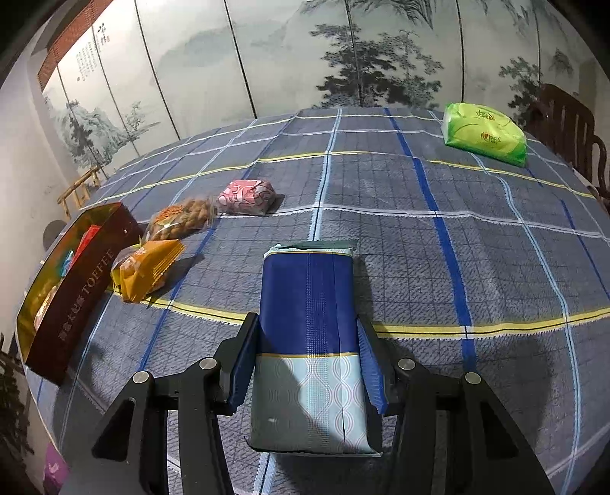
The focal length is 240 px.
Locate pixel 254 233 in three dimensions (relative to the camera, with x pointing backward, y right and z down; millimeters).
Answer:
(-201, -45, -22)

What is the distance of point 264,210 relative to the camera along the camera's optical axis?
0.21 meters

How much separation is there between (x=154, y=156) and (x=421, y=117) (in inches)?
27.25

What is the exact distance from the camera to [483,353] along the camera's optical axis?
9.8 cm

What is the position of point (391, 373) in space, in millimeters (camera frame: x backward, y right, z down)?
(-73, 31, 42)

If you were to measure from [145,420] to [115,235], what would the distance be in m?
0.25

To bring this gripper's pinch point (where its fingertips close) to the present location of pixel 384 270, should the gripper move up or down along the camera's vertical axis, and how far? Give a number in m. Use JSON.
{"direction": "up", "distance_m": 0.028}

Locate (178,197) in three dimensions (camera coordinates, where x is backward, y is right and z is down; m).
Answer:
(-0.287, -0.178, -0.086)

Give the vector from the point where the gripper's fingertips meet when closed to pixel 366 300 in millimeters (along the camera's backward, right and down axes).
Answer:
(-10, 36, -10)

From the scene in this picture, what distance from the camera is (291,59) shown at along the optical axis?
0.72m

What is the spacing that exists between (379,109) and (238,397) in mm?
549

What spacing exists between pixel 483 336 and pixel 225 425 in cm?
15.8

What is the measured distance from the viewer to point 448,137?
25.8 cm

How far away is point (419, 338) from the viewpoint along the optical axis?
116 mm

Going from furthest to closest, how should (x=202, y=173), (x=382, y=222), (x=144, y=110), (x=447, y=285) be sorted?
(x=144, y=110) → (x=202, y=173) → (x=382, y=222) → (x=447, y=285)

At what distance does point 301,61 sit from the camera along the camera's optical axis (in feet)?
2.35

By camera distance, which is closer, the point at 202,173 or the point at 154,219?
the point at 154,219

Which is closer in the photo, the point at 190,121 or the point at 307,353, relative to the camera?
the point at 307,353

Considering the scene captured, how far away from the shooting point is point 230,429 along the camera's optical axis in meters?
0.10

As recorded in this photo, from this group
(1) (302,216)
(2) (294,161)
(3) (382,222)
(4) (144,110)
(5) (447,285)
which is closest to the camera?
(5) (447,285)

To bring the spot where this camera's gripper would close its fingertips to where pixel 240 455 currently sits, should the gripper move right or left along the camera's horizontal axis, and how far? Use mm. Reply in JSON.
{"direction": "left", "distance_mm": 36}

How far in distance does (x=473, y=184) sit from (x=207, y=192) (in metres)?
0.32

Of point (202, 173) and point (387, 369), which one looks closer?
point (387, 369)

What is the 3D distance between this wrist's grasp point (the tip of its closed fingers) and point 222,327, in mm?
59

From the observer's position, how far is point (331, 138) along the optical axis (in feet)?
1.06

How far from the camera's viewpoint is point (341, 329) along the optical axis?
0.11 meters

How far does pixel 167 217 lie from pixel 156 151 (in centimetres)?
56.6
